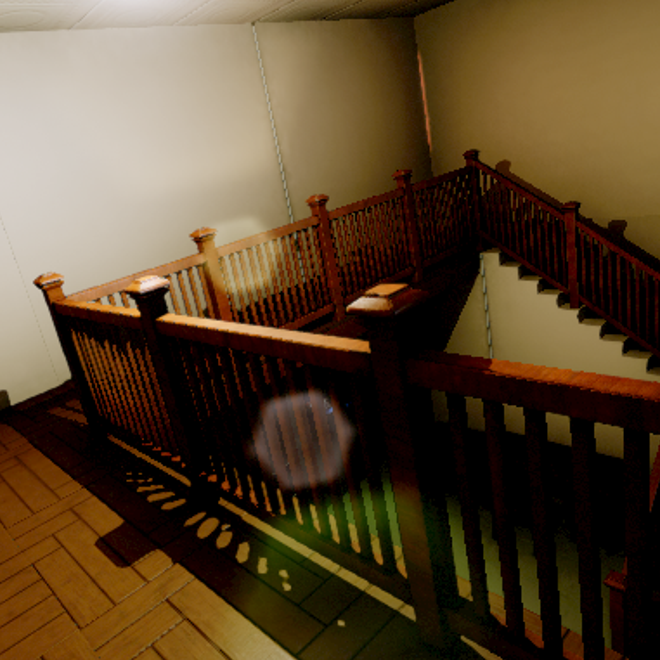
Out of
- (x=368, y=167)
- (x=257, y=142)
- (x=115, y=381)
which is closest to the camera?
(x=115, y=381)

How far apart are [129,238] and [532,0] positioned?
5.23 m

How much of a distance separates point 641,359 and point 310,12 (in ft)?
15.8

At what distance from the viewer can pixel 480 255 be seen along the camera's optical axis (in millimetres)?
6346

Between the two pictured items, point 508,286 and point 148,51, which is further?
point 508,286

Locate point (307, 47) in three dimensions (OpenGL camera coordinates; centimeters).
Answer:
(-29, 317, -626)

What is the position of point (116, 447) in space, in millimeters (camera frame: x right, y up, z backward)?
(-1315, -720, -3253)

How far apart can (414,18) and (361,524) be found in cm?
751

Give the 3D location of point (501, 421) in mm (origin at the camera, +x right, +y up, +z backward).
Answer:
(368, -202, -1274)

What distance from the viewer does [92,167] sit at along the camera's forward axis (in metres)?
4.62

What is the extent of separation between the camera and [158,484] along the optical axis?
2779mm

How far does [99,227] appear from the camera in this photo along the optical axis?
4713 millimetres

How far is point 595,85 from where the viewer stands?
254 inches

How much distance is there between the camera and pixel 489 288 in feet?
21.1

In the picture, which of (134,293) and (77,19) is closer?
(134,293)

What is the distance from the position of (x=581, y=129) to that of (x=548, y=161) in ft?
1.62

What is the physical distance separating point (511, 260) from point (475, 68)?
2655 mm

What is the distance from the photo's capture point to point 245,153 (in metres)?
5.77

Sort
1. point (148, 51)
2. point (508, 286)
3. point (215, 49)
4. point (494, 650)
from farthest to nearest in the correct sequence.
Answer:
point (508, 286), point (215, 49), point (148, 51), point (494, 650)

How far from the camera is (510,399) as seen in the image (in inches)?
47.2

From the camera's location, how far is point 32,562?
232cm

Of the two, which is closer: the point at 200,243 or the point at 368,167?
the point at 200,243

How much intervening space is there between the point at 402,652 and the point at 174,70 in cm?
512
